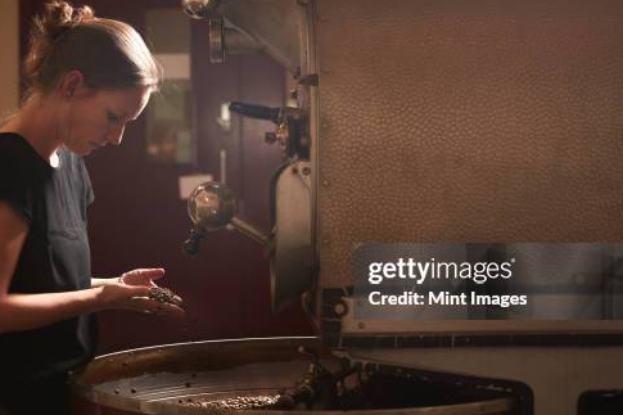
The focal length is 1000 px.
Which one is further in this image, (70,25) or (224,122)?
(224,122)

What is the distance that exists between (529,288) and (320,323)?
0.95ft

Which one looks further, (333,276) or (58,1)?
(58,1)

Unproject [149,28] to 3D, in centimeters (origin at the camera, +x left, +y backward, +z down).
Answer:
(65, -401, -72)

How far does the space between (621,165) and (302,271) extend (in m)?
0.46

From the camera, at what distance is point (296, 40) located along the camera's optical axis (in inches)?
61.2

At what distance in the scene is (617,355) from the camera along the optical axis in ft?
4.59

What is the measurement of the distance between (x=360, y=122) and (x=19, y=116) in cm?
56

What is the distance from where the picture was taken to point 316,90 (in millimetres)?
1348

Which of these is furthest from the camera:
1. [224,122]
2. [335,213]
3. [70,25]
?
[224,122]

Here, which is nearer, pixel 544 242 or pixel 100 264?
pixel 544 242

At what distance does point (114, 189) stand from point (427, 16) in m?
2.87

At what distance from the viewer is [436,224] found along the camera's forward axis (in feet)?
4.43

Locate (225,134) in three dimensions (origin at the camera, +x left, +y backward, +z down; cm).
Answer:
(35, -405, -30)

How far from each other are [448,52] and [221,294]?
2843 mm

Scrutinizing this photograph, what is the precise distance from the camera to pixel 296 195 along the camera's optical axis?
1.41m

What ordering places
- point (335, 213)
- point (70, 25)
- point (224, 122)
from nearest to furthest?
point (335, 213) < point (70, 25) < point (224, 122)

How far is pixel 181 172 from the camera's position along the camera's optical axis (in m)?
4.06

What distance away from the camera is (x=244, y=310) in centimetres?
408

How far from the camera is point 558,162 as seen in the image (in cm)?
136

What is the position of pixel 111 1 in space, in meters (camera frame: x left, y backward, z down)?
(0.81, -4.01, -0.83)

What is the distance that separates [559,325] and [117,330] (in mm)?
2876

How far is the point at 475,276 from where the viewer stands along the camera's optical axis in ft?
4.46
